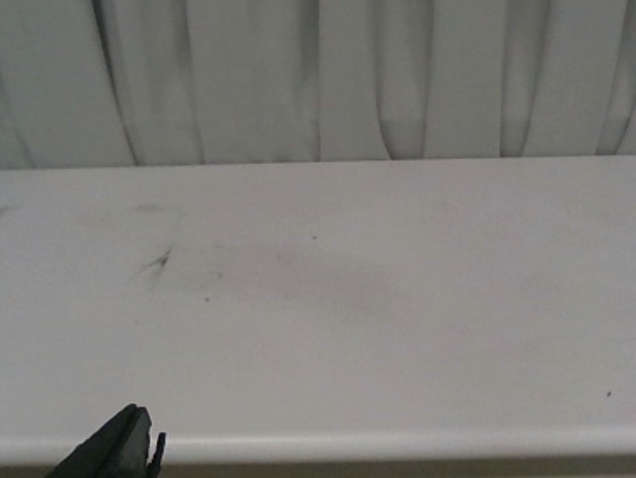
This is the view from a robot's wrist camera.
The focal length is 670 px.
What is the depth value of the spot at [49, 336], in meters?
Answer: I'd estimate 0.536 meters.
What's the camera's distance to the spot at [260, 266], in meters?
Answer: About 0.604 meters.
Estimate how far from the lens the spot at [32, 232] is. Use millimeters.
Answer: The spot at [32, 232] sits about 657 millimeters away.
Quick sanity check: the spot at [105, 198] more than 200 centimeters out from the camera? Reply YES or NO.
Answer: NO
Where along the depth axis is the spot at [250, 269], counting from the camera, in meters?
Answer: It's 0.599 meters away.
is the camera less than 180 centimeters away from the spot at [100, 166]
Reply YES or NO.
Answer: YES
